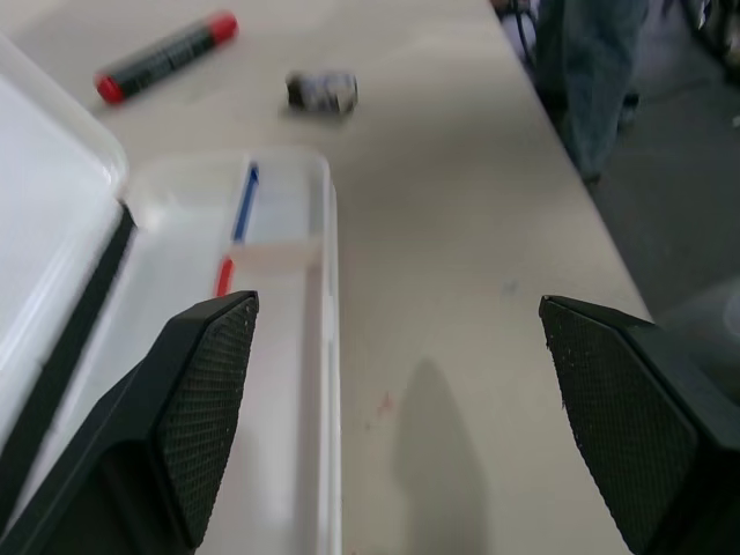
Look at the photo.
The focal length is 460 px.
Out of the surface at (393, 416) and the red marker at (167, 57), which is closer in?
surface at (393, 416)
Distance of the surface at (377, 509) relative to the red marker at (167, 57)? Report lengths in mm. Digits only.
336
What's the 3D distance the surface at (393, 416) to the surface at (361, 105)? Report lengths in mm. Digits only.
214
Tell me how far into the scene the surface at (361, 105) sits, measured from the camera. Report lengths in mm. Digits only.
296
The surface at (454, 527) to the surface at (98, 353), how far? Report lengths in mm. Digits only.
138
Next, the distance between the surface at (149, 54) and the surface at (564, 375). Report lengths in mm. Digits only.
356
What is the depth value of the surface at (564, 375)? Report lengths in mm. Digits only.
93
